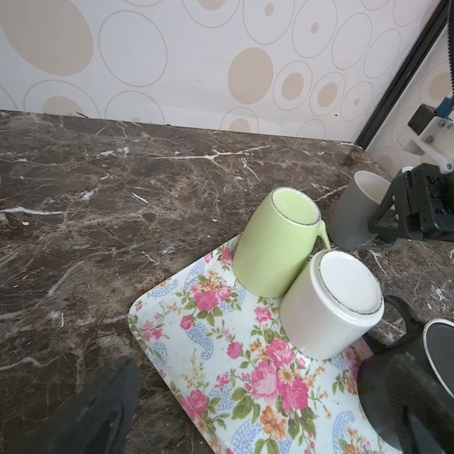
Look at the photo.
the black mug at (447, 352) L/R of the fingertips:
Right.
gripper-frame in-plane TCP move to the floral tray at (265, 399):
Right 0.006 m; down 0.148 m.
lateral move to align with the white mug at (331, 308):
Right 0.064 m.
measured fingertip distance to the grey mug at (349, 209):
0.317 m.
side offset from the jaws to the green mug at (285, 226):
Right 0.026 m.
